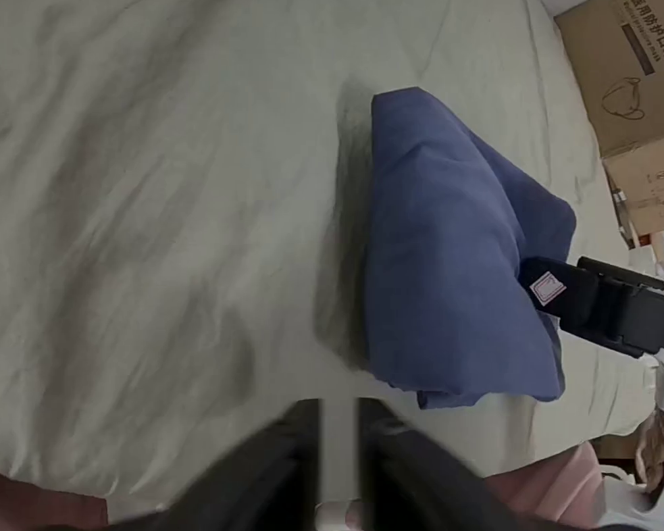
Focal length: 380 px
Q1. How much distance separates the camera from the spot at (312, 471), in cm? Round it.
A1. Approximately 8 cm.

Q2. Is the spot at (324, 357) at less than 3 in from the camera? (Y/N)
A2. N

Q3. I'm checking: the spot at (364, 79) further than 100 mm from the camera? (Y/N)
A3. Y

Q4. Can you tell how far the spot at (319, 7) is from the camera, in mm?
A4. Depth: 204 mm.

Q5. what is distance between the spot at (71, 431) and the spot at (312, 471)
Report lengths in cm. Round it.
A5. I'd say 8 cm.

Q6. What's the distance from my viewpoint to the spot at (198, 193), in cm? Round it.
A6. Somewhere near 14 cm.

